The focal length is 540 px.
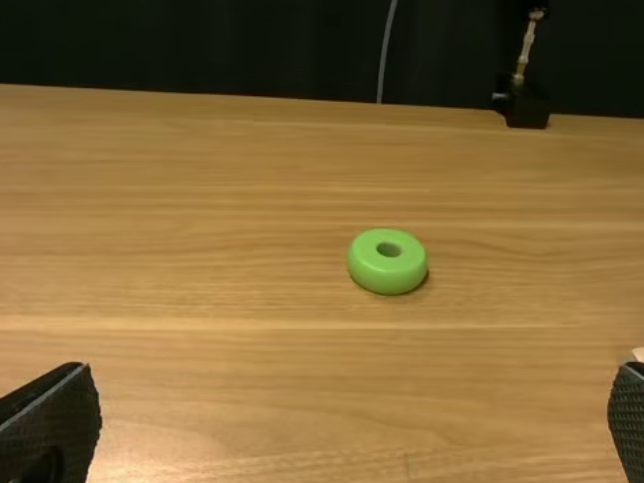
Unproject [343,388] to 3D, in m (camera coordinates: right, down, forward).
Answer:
(0.011, 0.076, 0.283)

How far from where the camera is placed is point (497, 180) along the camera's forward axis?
478mm

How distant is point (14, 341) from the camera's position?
0.296 metres

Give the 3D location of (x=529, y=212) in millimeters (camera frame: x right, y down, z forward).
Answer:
(171, -24, 437)

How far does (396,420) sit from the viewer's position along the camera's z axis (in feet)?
0.882

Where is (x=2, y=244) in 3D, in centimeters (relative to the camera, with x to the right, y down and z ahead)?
(-21.1, 0.1, 36.3)

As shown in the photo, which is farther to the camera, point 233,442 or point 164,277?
point 164,277

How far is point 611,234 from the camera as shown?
41.7 cm

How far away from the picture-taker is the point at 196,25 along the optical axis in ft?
2.032

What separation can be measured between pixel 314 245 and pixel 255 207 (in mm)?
65

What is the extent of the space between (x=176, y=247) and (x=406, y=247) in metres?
0.155

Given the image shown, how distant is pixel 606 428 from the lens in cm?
27.0

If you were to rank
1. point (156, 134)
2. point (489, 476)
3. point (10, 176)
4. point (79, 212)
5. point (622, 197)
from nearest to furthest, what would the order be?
point (489, 476) < point (79, 212) < point (10, 176) < point (622, 197) < point (156, 134)

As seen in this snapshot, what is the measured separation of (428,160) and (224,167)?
187 millimetres

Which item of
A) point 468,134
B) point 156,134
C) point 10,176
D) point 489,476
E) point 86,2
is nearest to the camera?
point 489,476

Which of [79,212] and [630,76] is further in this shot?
[630,76]

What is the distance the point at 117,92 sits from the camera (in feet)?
1.916

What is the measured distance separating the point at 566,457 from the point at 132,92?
53.3 centimetres

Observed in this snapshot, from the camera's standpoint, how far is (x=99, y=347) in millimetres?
296

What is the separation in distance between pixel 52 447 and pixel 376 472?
19.9 cm

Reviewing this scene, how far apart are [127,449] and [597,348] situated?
0.855 ft

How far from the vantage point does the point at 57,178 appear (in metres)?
0.433

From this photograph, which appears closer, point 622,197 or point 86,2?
point 622,197
